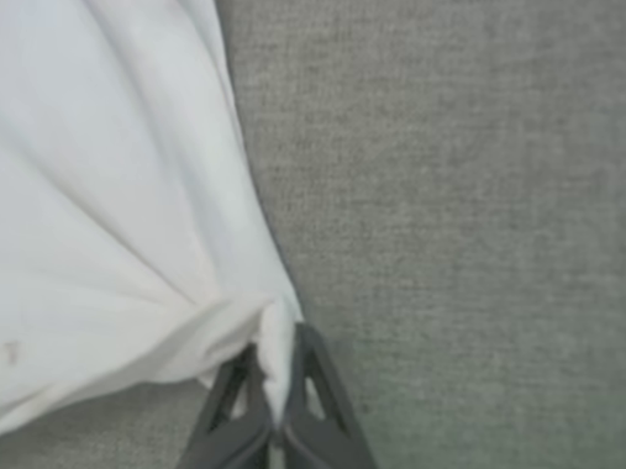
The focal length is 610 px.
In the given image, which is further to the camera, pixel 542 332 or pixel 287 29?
pixel 287 29

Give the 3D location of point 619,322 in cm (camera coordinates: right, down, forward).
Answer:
(6.1, 1.8, 12.1)

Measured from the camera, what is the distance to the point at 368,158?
0.137 m

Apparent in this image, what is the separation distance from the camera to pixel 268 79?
145mm

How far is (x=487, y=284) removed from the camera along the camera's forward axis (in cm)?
12.7

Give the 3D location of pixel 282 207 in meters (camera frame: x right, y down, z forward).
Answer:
(-0.007, -0.006, 0.138)

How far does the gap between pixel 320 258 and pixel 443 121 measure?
0.130 feet

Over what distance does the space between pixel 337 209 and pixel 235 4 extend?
2.23 inches

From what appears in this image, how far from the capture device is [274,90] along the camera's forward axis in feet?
0.473

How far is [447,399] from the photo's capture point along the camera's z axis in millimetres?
124

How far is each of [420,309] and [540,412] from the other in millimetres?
32

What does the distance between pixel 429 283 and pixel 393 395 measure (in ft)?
0.082

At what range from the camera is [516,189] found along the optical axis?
0.130 metres

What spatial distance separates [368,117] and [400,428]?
0.224 feet

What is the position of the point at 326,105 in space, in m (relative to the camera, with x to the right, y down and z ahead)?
(0.003, -0.029, 0.141)

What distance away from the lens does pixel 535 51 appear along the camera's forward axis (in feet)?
0.444

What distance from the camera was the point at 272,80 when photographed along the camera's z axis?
0.475ft

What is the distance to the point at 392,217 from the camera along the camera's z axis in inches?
5.26

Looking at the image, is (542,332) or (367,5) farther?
(367,5)
